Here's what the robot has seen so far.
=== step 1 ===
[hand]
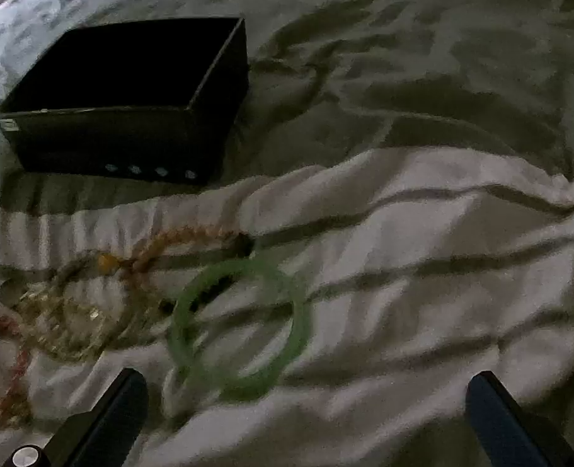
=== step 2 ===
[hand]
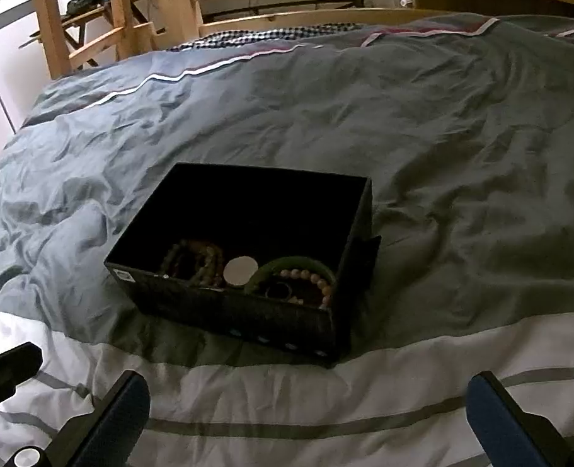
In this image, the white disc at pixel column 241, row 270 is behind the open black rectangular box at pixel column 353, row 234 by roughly 74 mm.
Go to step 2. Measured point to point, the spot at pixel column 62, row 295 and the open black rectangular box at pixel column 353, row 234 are 254 mm apart.
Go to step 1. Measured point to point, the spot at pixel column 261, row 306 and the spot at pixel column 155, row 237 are 82 mm apart.
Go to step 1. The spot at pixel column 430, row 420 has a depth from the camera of 155 mm.
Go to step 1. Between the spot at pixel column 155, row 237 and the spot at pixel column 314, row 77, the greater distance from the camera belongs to the spot at pixel column 314, row 77.
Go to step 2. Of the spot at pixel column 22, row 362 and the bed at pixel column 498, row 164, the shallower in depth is the spot at pixel column 22, row 362.
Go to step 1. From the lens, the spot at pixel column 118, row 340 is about 203 mm away.
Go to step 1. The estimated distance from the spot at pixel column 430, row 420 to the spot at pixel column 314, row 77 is 265 mm.
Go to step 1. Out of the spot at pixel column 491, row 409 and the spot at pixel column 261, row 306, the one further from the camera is the spot at pixel column 261, row 306.
